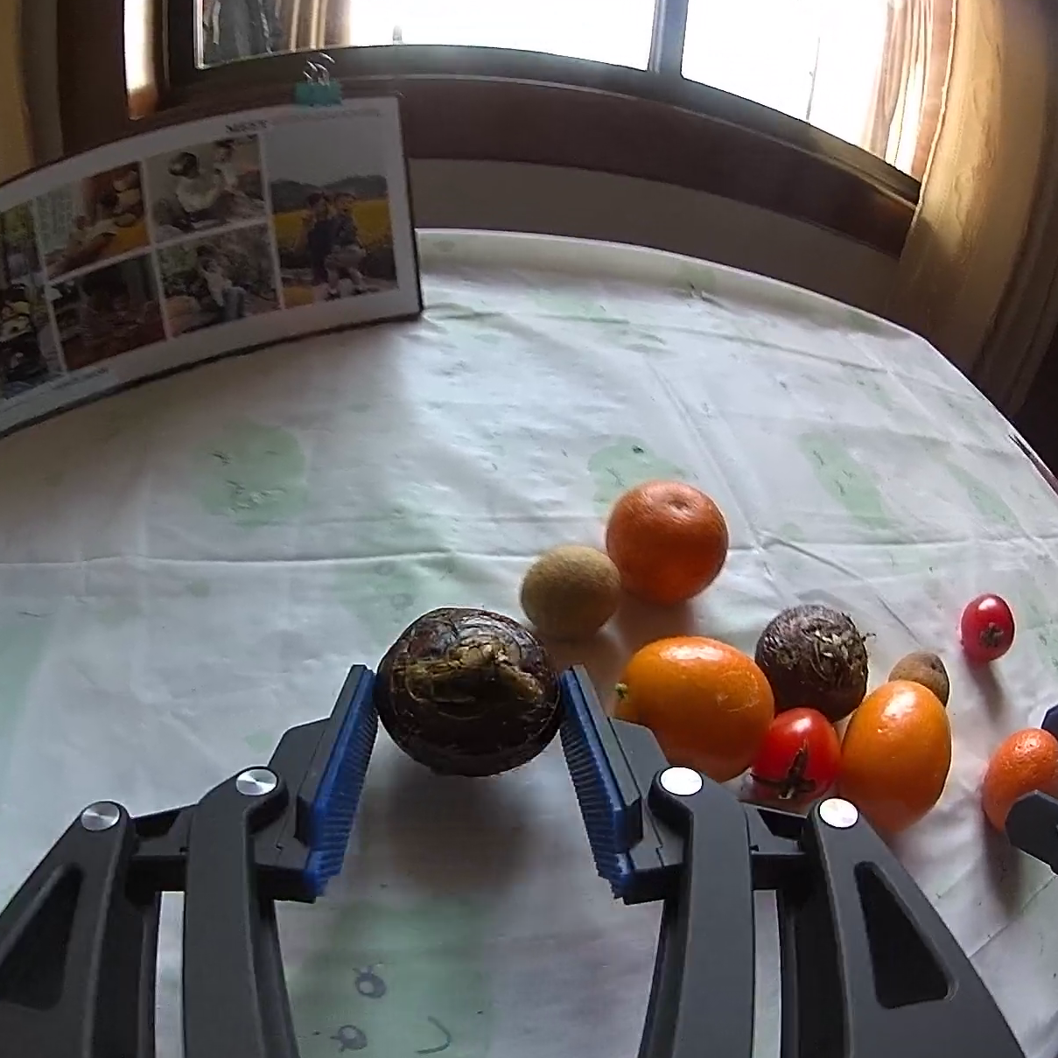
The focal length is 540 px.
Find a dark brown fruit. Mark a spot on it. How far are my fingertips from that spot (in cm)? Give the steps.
Where the fingertips would meet: pixel (463, 686), depth ~ 13.1 cm
Dark brown fruit: pixel (471, 704), depth ~ 10.4 cm
Ahead = object depth - fingertip depth = 10.4 - 13.1 = -2.7 cm
Right of the fingertips ~ 0.2 cm
Down from the fingertips ~ -0.3 cm
Straight-line distance = sqrt(ahead**2 + right**2 + down**2) = sqrt((-2.7)**2 + 0.2**2 + (-0.3)**2) = 2.7 cm
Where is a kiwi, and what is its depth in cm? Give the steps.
Position in the image: (569, 591)
Edges: (520, 594), (620, 594)
Size in pixels = 620 - 520 = 100 px
Actual size ~ 2.8 cm
Distance = focal length * actual size / size in pixels = 540 * 2.8 / 100 = 15.1 cm
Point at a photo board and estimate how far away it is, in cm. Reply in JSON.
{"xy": [173, 262], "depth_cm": 22.4}
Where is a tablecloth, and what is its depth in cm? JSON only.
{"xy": [208, 586], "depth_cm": 15.8}
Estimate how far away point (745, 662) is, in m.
0.12
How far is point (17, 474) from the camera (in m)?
0.19
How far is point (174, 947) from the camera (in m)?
0.09
